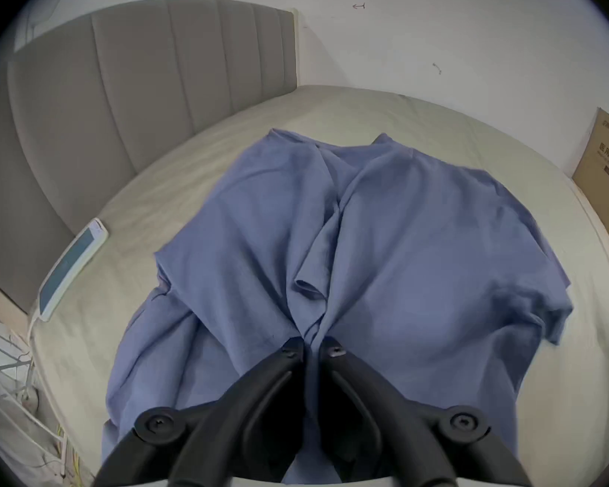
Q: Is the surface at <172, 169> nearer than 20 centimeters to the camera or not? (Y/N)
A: N
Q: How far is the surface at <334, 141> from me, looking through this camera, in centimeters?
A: About 29.8 centimeters.
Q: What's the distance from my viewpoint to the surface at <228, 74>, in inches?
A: It's roughly 15.9 inches from the lens.
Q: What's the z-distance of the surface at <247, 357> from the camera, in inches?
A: Somewhere near 4.1 inches.
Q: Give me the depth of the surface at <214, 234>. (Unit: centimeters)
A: Approximately 15.8 centimeters.
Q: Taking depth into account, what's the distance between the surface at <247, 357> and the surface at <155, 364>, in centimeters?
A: Estimated: 6.7 centimeters.
